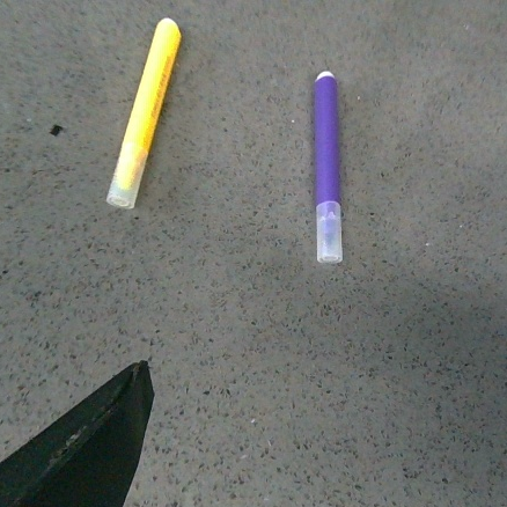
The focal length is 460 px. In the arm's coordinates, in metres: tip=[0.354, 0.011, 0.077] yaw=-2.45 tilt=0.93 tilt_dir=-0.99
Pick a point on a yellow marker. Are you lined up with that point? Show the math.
Yellow marker: pixel (161, 57)
Where the gripper would land if it went straight down: (258, 437)
Gap right in the image ≈ -0.075 m
Gap up in the image ≈ 0.227 m
Image right, in the arm's axes = (cos(yaw), sin(yaw)) = (cos(-2.45), sin(-2.45)) = (-0.770, -0.638)
Image up, in the arm's axes = (-sin(yaw), cos(yaw)) = (0.638, -0.770)
Move = gap right × image right + gap up × image up = -0.075 × (-0.770, -0.638) + 0.227 × (0.638, -0.770) = (0.203, -0.127) m
New position = tip + move = (0.354, 0.011) + (0.203, -0.127) = (0.557, -0.116) m
Distance to move = √(0.203² + (-0.127)²) = 0.239 m
Lined up (within 0.02 m)? 0.239 ≥ 0.02, so no
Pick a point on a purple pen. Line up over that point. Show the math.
Purple pen: pixel (327, 87)
Where the gripper would land if it went straight down: (258, 437)
Gap right in the image ≈ 0.032 m
Gap up in the image ≈ 0.221 m
Image right, in the arm's axes = (cos(yaw), sin(yaw)) = (cos(-2.45), sin(-2.45)) = (-0.770, -0.638)
Image up, in the arm's axes = (-sin(yaw), cos(yaw)) = (0.638, -0.770)
Move = gap right × image right + gap up × image up = 0.032 × (-0.770, -0.638) + 0.221 × (0.638, -0.770) = (0.116, -0.191) m
New position = tip + move = (0.354, 0.011) + (0.116, -0.191) = (0.470, -0.180) m
Distance to move = √(0.116² + (-0.191)²) = 0.223 m
Lined up before moving (within 0.02 m)? 0.223 ≥ 0.02, so no
